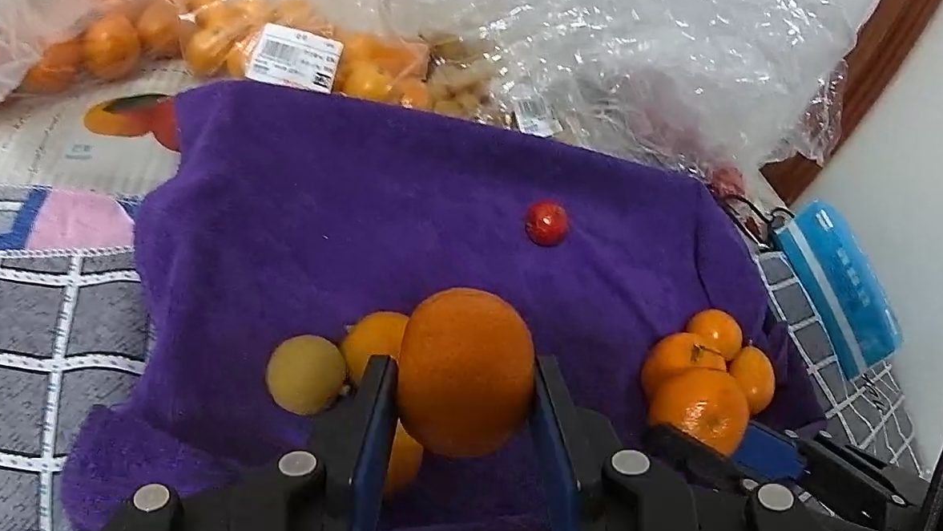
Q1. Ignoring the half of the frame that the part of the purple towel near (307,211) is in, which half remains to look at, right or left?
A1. right

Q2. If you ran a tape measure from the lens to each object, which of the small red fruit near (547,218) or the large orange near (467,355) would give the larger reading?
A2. the small red fruit

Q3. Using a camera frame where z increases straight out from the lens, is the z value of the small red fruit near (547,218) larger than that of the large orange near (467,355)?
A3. yes

